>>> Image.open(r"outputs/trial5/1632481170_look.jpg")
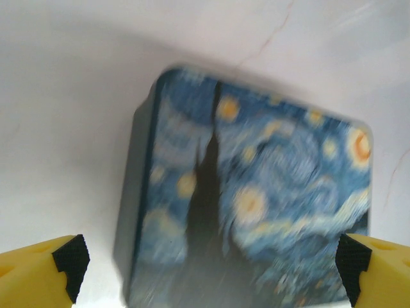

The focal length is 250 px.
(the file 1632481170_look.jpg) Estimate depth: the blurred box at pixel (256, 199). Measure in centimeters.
14.6

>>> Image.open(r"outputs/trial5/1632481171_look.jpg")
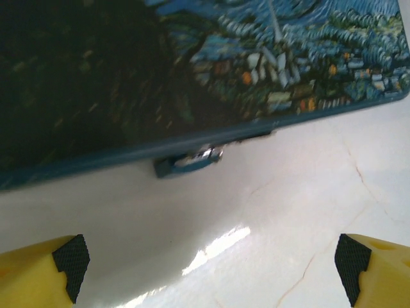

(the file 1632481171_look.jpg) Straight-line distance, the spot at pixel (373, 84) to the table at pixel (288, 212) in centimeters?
9.3

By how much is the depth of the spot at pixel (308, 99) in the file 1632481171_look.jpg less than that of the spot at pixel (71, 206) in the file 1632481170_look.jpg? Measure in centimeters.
8.9

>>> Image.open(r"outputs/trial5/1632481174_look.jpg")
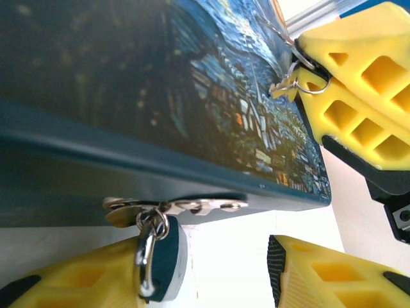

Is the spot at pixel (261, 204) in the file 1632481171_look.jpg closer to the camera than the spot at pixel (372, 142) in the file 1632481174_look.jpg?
No

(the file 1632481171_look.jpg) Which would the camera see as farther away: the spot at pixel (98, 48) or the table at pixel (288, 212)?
table at pixel (288, 212)

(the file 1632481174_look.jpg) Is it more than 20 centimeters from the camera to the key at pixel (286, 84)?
No

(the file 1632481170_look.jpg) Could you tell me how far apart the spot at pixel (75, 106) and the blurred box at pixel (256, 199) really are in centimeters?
13.5

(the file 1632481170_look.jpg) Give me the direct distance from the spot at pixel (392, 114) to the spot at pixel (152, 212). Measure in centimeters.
37.9

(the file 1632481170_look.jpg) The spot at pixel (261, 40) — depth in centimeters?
25.0

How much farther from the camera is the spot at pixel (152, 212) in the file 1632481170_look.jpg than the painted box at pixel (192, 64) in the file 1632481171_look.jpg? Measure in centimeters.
5.8

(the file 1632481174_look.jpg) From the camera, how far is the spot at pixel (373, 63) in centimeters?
8.7

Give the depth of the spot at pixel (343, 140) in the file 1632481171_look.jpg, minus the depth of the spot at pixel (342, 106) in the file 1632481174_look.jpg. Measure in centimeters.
9.5

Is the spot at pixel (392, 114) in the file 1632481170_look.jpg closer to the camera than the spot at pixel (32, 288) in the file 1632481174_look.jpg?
No

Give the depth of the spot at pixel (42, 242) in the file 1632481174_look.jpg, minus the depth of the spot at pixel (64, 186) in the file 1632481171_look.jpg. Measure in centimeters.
-2.8

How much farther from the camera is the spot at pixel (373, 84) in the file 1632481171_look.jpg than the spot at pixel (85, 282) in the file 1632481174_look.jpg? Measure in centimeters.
2.7

